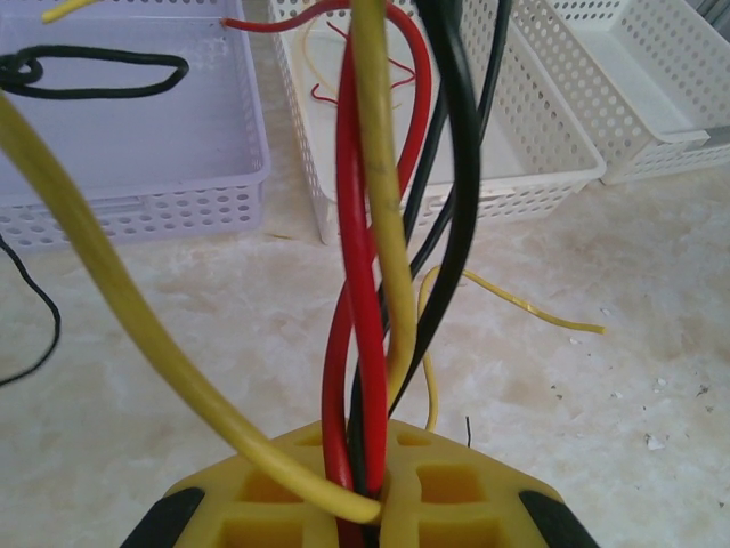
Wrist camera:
**Question:** What is the depth value of pixel (97, 29)? Measure in centimeters. Number only.
**Answer:** 48.7

**Question:** Could you estimate how far pixel (517, 166) is from the camera? Measure in centimeters. Number only.
**Answer:** 48.3

**Question:** At what distance from the camera does pixel (453, 259) appear? Measure in centimeters. Number only.
**Answer:** 6.1

